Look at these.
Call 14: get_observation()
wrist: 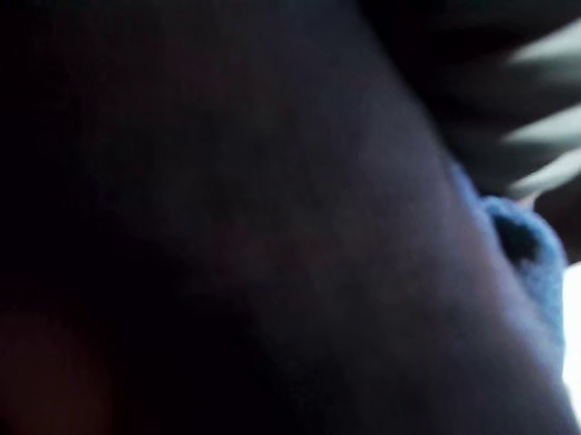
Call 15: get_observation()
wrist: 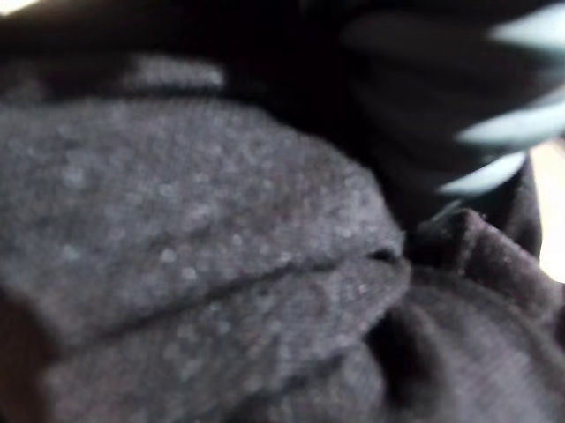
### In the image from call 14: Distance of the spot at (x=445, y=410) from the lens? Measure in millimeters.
50 millimeters, roughly.

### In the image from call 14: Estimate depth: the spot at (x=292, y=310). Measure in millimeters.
Somewhere near 56 millimeters.

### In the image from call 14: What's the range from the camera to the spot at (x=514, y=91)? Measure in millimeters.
Looks like 58 millimeters.

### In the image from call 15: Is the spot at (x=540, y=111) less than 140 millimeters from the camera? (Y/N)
Y

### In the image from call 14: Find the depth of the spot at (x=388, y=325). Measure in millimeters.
The spot at (x=388, y=325) sits about 55 millimeters away.

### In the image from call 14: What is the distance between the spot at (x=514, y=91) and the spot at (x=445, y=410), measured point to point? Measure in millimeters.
Around 64 millimeters, point to point.

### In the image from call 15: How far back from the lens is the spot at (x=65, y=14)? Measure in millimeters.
Looks like 82 millimeters.

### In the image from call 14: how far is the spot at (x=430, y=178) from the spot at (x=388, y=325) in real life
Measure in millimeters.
Roughly 33 millimeters in a straight line.

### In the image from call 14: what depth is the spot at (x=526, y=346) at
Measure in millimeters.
The camera is 60 millimeters from the spot at (x=526, y=346).

